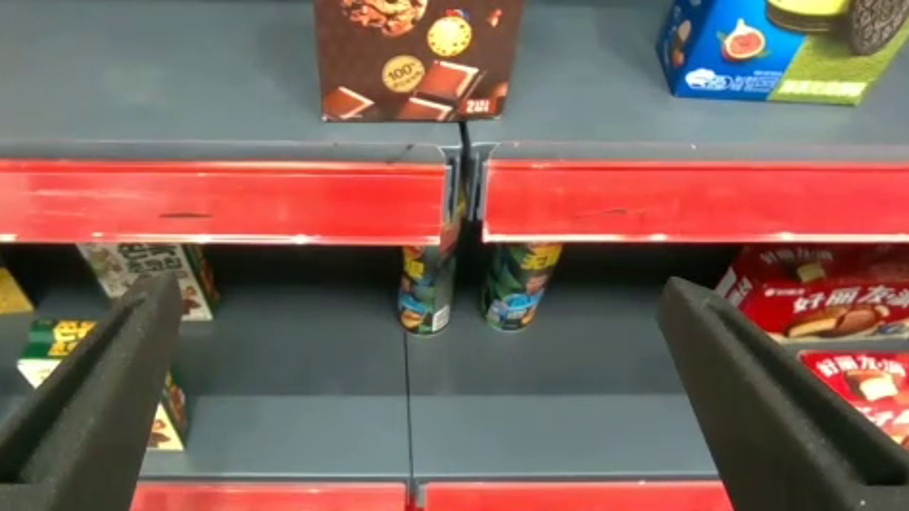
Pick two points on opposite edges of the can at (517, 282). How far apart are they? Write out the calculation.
Actual size ≈ 5.9 cm
Endpoints: (488, 273), (543, 291)
Size in pixels = √((543 - 488)² + (291 - 273)²) = 58 px
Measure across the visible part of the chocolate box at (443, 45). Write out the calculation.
Actual size ≈ 9.0 cm
Endpoints: (318, 45), (515, 45)
Size in pixels = 515 - 318 = 197 px
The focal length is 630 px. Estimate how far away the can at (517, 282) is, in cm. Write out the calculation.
Depth = focal length × actual size / size in pixels = 630 × 5.9 / 58 = 64.1 cm
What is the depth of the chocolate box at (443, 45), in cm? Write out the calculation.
Depth = focal length × actual size / size in pixels = 630 × 9.0 / 197 = 28.8 cm
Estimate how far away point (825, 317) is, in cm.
63.6
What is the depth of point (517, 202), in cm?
30.8
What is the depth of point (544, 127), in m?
0.308
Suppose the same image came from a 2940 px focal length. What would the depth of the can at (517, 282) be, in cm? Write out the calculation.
Depth = focal length × actual size / size in pixels = 2940 × 5.9 / 58 = 299.1 cm
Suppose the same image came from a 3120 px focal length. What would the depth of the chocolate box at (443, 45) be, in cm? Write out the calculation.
Depth = focal length × actual size / size in pixels = 3120 × 9.0 / 197 = 142.5 cm
